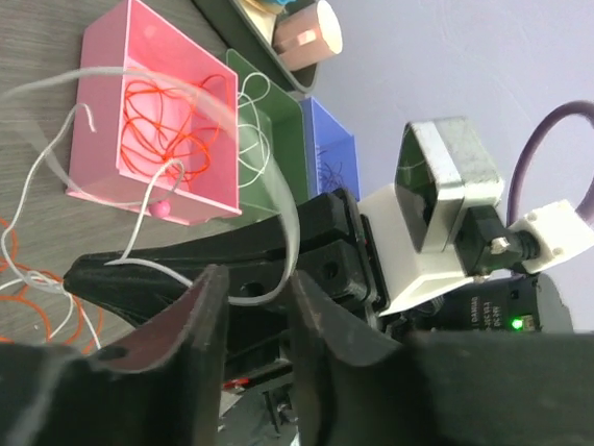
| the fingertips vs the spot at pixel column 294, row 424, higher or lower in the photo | Higher. |
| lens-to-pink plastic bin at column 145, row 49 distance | 0.413 m. |
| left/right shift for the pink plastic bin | Left 0.116 m. |
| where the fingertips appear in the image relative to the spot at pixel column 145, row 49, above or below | Below. |
